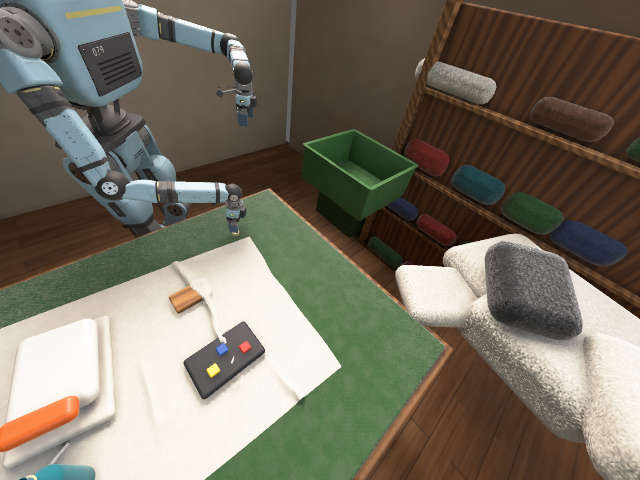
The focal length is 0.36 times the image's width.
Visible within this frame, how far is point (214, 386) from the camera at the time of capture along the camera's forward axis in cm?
74.9

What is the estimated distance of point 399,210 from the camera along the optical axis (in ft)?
6.14

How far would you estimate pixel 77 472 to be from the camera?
55.5 centimetres

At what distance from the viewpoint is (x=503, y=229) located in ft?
4.77

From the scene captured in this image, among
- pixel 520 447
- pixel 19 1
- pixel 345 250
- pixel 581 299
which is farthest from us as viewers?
pixel 345 250

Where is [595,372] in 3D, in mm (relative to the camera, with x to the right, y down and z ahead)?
(885, 425, 803)

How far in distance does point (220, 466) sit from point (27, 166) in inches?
103.92

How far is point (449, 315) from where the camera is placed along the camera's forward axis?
103.3cm

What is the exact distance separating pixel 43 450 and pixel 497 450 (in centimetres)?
199.1

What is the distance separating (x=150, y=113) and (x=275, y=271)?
7.173 ft

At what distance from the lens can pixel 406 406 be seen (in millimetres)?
824

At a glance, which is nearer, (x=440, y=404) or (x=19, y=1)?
(x=19, y=1)

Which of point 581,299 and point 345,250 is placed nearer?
point 581,299

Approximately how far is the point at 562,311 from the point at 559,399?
283 mm

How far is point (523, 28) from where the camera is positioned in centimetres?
106.4

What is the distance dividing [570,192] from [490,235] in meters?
0.42

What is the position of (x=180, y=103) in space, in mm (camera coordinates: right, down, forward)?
(-1322, -1294, 2369)

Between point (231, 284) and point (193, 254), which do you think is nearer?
point (231, 284)

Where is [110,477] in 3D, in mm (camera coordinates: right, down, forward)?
(-514, 582, 613)

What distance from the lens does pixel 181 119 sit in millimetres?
2458

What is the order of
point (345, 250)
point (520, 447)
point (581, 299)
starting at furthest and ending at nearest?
point (345, 250) > point (520, 447) > point (581, 299)

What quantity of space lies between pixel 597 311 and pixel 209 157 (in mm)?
3289

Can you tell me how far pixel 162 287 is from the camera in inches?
38.11
